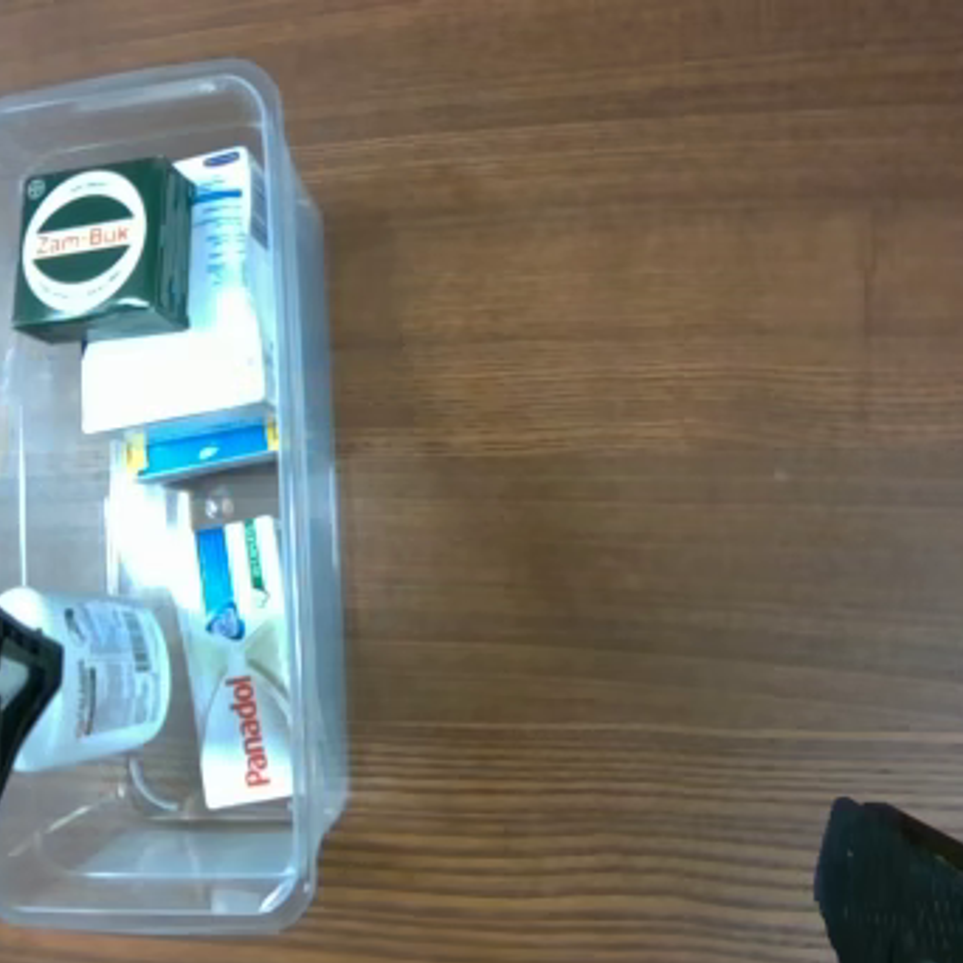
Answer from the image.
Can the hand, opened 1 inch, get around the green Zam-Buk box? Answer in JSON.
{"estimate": false}

